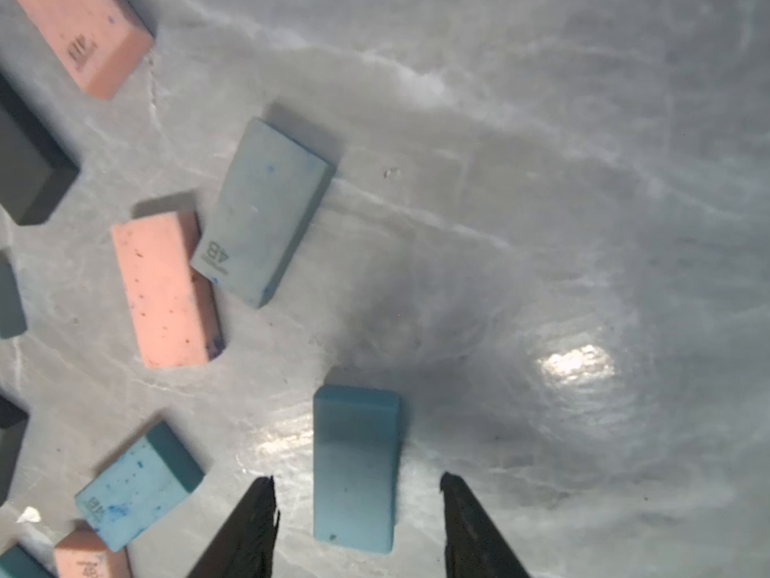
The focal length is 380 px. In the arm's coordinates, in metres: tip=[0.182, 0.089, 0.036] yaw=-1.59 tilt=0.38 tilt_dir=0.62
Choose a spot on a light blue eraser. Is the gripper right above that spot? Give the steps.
Light blue eraser: at (356, 471)
Where the gripper would land: (373, 459)
Error right in the image ≈ -0.006 m
Error up in the image ≈ -0.004 m
Image right, in the arm's axes = (cos(yaw), sin(yaw)) = (cos(-1.59), sin(-1.59)) = (-0.019, -1.000)
Image up, in the arm's axes = (-sin(yaw), cos(yaw)) = (1.000, -0.019)
Move = error right × image right + error up × image up = -0.006 × (-0.019, -1.000) + (-0.004) × (1.000, -0.019) = (-0.004, 0.006) m
New position = tip + move = (0.182, 0.089) + (-0.004, 0.006) = (0.178, 0.095) m
Length of the move = √((-0.004)² + 0.006²) = 0.007 m
Lined up (within 0.02 m)? 0.007 < 0.02, so yes
